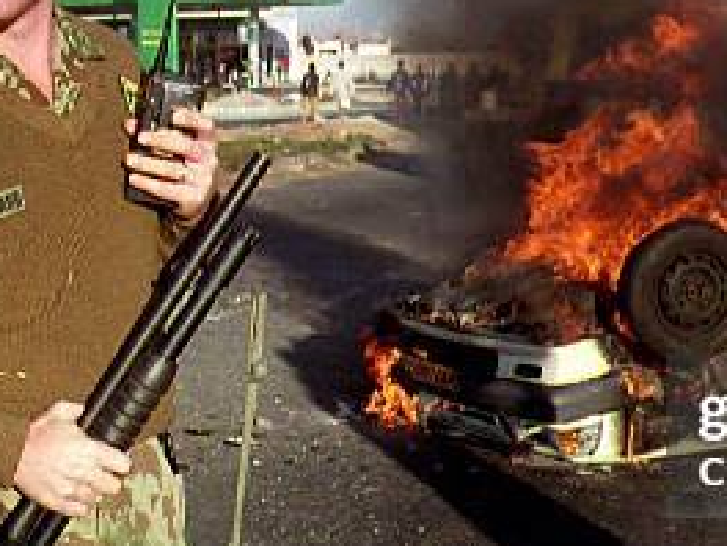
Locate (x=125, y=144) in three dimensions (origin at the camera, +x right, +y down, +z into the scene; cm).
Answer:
(-38, -21, 222)

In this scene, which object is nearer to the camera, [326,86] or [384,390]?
[384,390]

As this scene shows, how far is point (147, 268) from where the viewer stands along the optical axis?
2251 millimetres

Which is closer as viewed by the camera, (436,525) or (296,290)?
(436,525)

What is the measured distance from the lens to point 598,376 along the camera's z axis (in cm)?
517

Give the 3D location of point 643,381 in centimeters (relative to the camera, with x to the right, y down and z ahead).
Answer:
(110, 43, 520)

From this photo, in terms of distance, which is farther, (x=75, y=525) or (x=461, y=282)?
(x=461, y=282)

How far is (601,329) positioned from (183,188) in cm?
335

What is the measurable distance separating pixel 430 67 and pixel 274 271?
2.37 meters

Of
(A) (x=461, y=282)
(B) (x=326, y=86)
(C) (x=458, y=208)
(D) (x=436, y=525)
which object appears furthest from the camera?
(B) (x=326, y=86)

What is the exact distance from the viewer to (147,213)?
7.35ft

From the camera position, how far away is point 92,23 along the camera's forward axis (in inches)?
94.5

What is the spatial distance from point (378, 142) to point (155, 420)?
1036 inches

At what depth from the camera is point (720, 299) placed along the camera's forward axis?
5174 mm

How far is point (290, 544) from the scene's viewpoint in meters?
4.93

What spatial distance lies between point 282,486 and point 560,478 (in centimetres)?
117

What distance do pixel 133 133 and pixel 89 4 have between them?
44390 mm

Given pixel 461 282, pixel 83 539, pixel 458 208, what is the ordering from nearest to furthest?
pixel 83 539, pixel 461 282, pixel 458 208

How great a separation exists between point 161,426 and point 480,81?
24.8 feet

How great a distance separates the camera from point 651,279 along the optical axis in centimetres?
510

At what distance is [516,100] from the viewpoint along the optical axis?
362 inches

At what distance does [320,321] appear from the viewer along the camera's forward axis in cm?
928

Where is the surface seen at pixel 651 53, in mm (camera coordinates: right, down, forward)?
(1721, -1314, 7893)
